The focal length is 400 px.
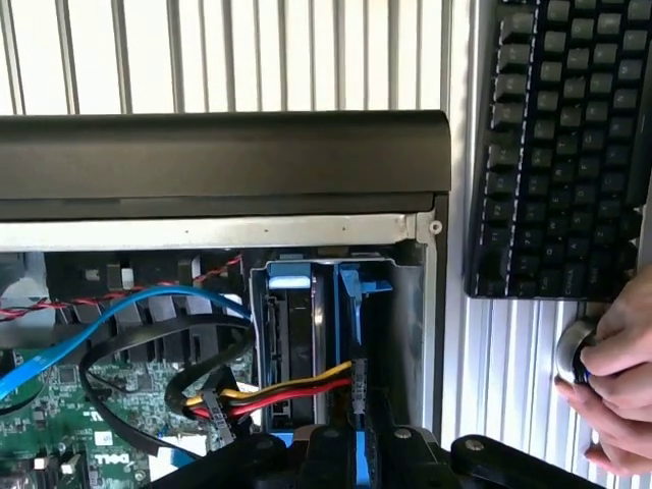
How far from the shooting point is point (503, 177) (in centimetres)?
28.0

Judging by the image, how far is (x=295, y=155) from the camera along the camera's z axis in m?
0.14

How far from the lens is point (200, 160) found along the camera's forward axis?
0.460ft

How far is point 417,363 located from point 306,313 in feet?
0.19

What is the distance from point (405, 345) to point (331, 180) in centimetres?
10.0

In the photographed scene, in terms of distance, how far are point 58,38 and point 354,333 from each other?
11.92 inches

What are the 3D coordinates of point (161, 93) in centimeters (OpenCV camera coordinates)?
(-12.3, -11.7, 29.9)

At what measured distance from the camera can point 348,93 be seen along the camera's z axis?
303mm

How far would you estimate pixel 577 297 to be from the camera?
300mm

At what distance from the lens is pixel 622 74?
27.5cm

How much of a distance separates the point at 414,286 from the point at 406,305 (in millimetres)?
13

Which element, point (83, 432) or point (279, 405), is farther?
point (83, 432)

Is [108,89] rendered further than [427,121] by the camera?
Yes

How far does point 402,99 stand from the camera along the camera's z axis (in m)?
0.30

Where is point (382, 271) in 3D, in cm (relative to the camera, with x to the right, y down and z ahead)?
(2.8, 1.1, 20.0)

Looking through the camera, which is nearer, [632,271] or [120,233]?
[120,233]

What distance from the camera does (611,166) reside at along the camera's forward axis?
0.941ft

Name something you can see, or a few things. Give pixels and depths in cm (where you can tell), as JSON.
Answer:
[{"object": "keyboard", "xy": [556, 154], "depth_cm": 28.1}, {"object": "blue cable", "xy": [109, 313]}, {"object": "disk", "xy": [350, 337]}]
